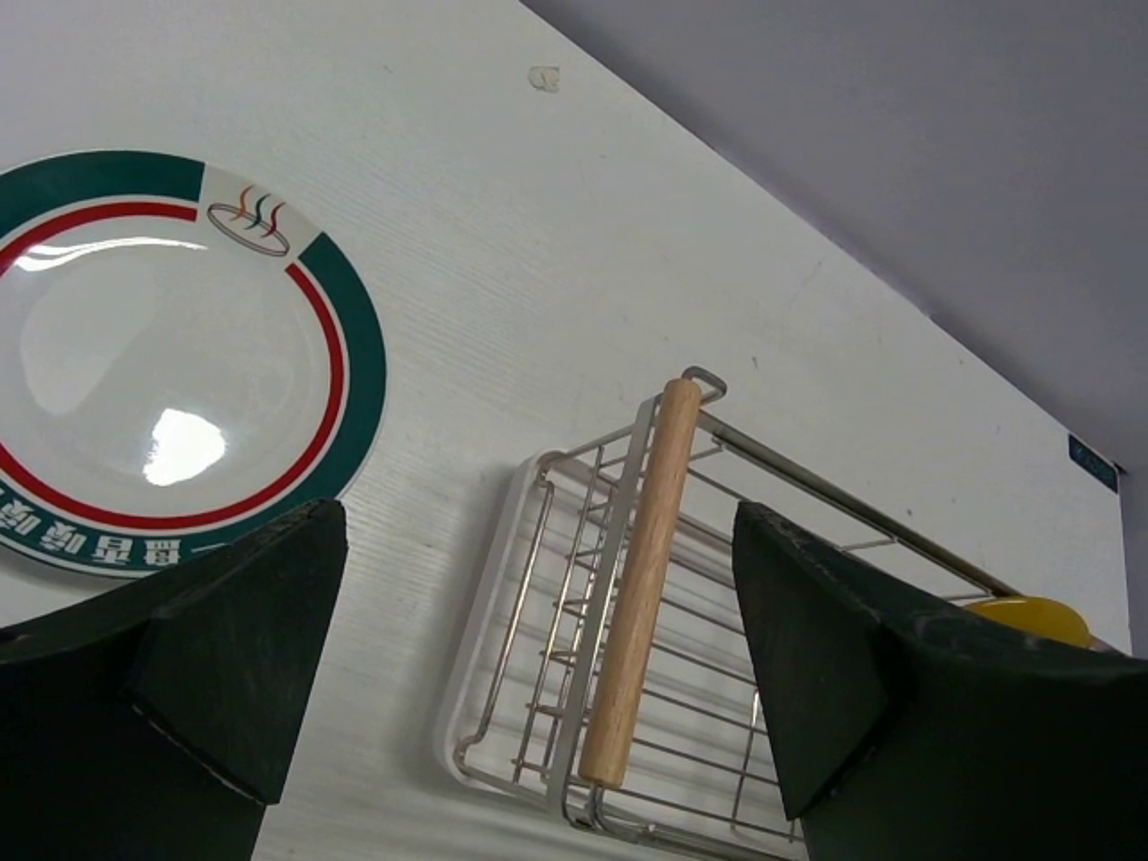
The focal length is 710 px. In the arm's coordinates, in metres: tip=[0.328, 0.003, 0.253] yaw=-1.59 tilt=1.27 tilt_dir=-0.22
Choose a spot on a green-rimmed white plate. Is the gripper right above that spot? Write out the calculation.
Green-rimmed white plate: pixel (160, 359)
Where the gripper would land: (292, 602)
Error right in the picture ≈ -0.076 m
Error up in the picture ≈ 0.107 m
Picture right, in the arm's axes = (cos(yaw), sin(yaw)) = (cos(-1.59), sin(-1.59)) = (-0.019, -1.000)
Picture up, in the arm's axes = (-sin(yaw), cos(yaw)) = (1.000, -0.019)
Move = error right · picture right + error up · picture up = -0.076 · (-0.019, -1.000) + 0.107 · (1.000, -0.019) = (0.108, 0.074) m
New position = tip + move = (0.328, 0.003) + (0.108, 0.074) = (0.436, 0.077) m
Length of the move = √(0.108² + 0.074²) = 0.131 m
Lined up (within 0.02 m)? 0.131 ≥ 0.02, so no
